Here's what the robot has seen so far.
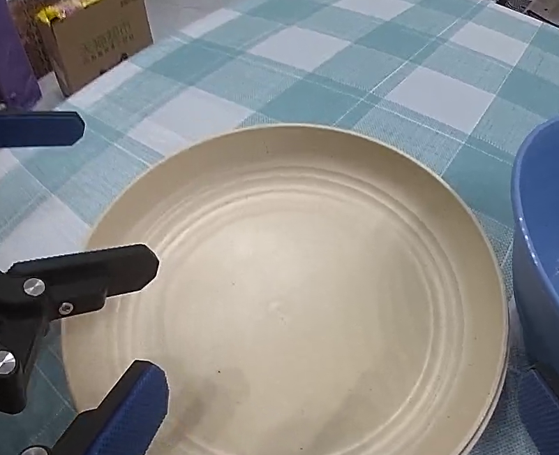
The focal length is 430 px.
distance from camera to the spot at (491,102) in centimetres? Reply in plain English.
The depth is 32 cm.
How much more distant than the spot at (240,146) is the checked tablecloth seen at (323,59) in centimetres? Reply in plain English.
Depth difference is 14 cm.
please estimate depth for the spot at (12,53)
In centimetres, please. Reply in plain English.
I'd estimate 110 cm.
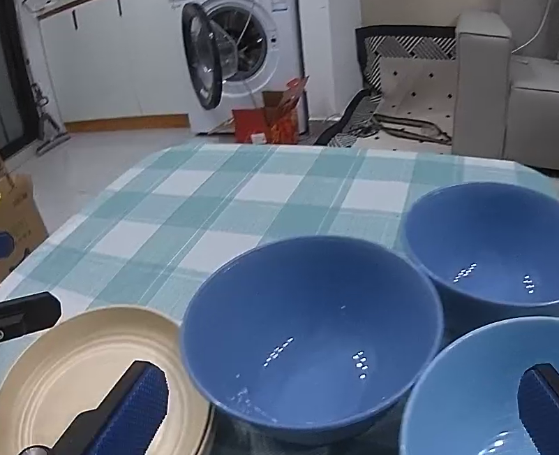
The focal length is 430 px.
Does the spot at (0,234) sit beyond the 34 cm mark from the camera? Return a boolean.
false
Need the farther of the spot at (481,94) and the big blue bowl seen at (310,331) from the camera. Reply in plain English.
I think the spot at (481,94).
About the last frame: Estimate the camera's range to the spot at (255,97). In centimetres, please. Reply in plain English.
187 cm from the camera.
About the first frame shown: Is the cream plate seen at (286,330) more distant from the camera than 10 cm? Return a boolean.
true
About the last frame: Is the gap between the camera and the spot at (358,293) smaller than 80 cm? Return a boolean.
true
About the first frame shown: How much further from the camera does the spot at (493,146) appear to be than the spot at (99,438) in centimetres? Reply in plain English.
Around 21 cm, I think.
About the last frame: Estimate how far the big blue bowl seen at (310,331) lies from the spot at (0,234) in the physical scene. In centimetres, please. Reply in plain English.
25 cm
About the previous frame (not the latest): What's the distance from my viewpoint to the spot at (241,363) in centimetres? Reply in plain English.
Its depth is about 20 cm.
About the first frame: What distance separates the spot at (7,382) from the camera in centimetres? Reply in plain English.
The camera is 9 cm from the spot at (7,382).
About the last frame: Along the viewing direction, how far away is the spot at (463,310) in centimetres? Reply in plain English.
27 cm, roughly.
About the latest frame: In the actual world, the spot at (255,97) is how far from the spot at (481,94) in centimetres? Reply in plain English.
Around 99 cm.
